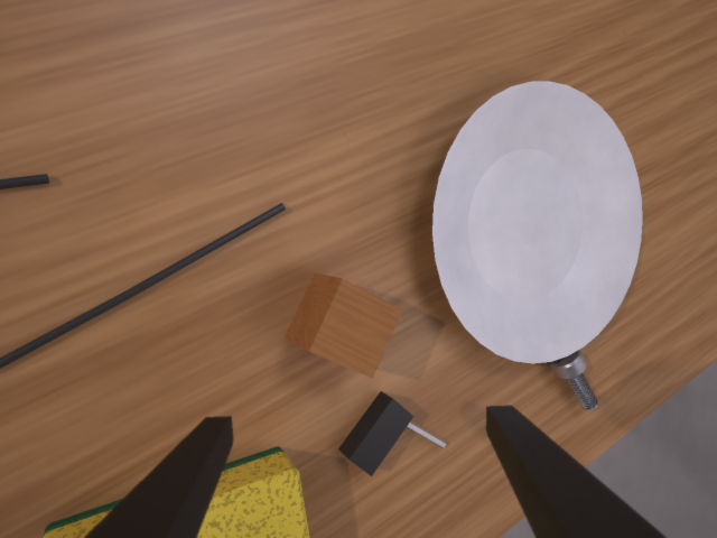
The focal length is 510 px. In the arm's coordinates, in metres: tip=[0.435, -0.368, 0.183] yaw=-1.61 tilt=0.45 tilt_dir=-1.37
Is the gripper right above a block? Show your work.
Block: at (344, 324)
Spot straight below the gripper: (240, 328)
Offset right in the image ≈ 0.042 m
Offset up in the image ≈ 0.004 m
Image right, in the arm's axes = (cos(yaw), sin(yaw)) = (cos(-1.61), sin(-1.61)) = (-0.039, -0.999)
Image up, in the arm's axes = (-sin(yaw), cos(yaw)) = (0.999, -0.039)
Move = offset right · image right + offset up · image up = 0.042 · (-0.039, -0.999) + 0.004 · (0.999, -0.039) = (0.002, -0.042) m
New position = tip + move = (0.435, -0.368) + (0.002, -0.042) = (0.437, -0.410) m
Distance to move = √(0.002² + (-0.042)²) = 0.042 m
Lined up (within 0.02 m)? 0.042 ≥ 0.02, so no
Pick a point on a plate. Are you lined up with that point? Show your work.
Plate: at (537, 222)
Spot straight below the gripper: (240, 328)
Offset right in the image ≈ 0.200 m
Offset up in the image ≈ 0.047 m
Image right, in the arm's axes = (cos(yaw), sin(yaw)) = (cos(-1.61), sin(-1.61)) = (-0.039, -0.999)
Image up, in the arm's axes = (-sin(yaw), cos(yaw)) = (0.999, -0.039)
Move = offset right · image right + offset up · image up = 0.200 · (-0.039, -0.999) + 0.047 · (0.999, -0.039) = (0.039, -0.202) m
New position = tip + move = (0.435, -0.368) + (0.039, -0.202) = (0.474, -0.570) m
Distance to move = √(0.039² + (-0.202)²) = 0.206 m
Lined up (within 0.02 m)? 0.206 ≥ 0.02, so no
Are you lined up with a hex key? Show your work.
Hex key: at (426, 435)
Spot straight below the gripper: (240, 328)
Offset right in the image ≈ 0.108 m
Offset up in the image ≈ -0.080 m
Image right, in the arm's axes = (cos(yaw), sin(yaw)) = (cos(-1.61), sin(-1.61)) = (-0.039, -0.999)
Image up, in the arm's axes = (-sin(yaw), cos(yaw)) = (0.999, -0.039)
Move = offset right · image right + offset up · image up = 0.108 · (-0.039, -0.999) + (-0.080) · (0.999, -0.039) = (-0.084, -0.105) m
New position = tip + move = (0.435, -0.368) + (-0.084, -0.105) = (0.351, -0.473) m
Distance to move = √((-0.084)² + (-0.105)²) = 0.134 m
Lined up (within 0.02 m)? 0.134 ≥ 0.02, so no
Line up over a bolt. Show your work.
Bolt: at (576, 378)
Spot straight below the gripper: (240, 328)
Offset right in the image ≈ 0.225 m
Offset up in the image ≈ -0.061 m
Image right, in the arm's axes = (cos(yaw), sin(yaw)) = (cos(-1.61), sin(-1.61)) = (-0.039, -0.999)
Image up, in the arm's axes = (-sin(yaw), cos(yaw)) = (0.999, -0.039)
Move = offset right · image right + offset up · image up = 0.225 · (-0.039, -0.999) + (-0.061) · (0.999, -0.039) = (-0.070, -0.222) m
New position = tip + move = (0.435, -0.368) + (-0.070, -0.222) = (0.365, -0.590) m
Distance to move = √((-0.070)² + (-0.222)²) = 0.233 m
Lined up already (within 0.02 m)? 0.233 ≥ 0.02, so no
